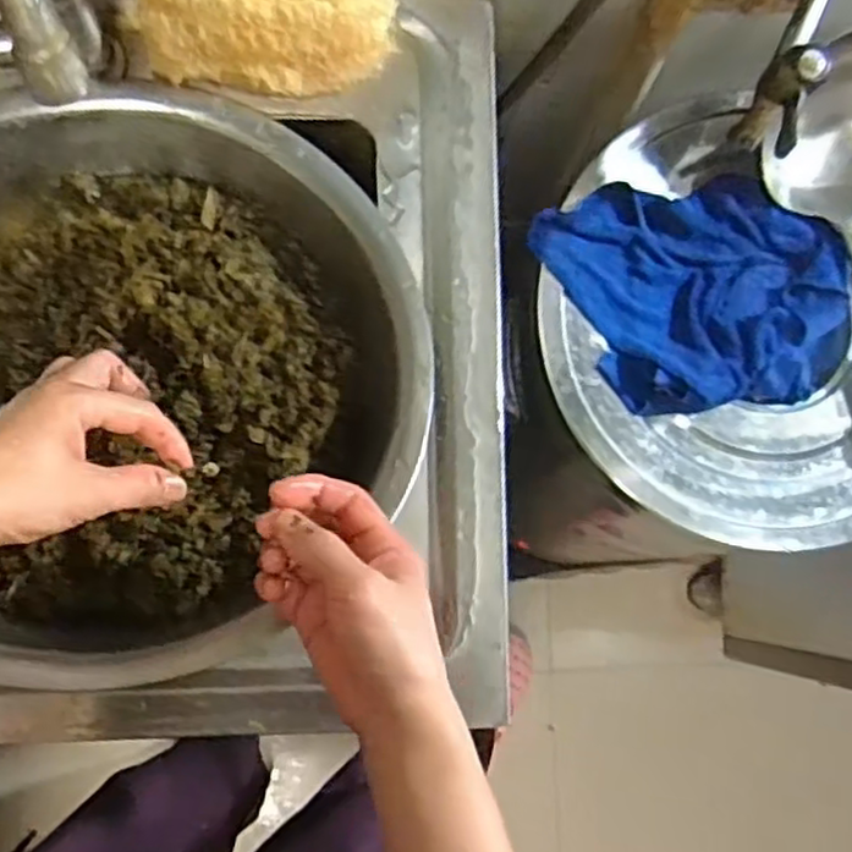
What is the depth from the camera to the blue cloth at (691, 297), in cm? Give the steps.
Edge pixels: (535, 259), (849, 259)
True size parallel to the image plane ≈ 21.6 cm
Apparent size = 849 - 535 = 314 px
Focal length ≈ 850 px
Depth = focal length × true size / apparent size = 850 × 21.6 / 314 = 58.5 cm
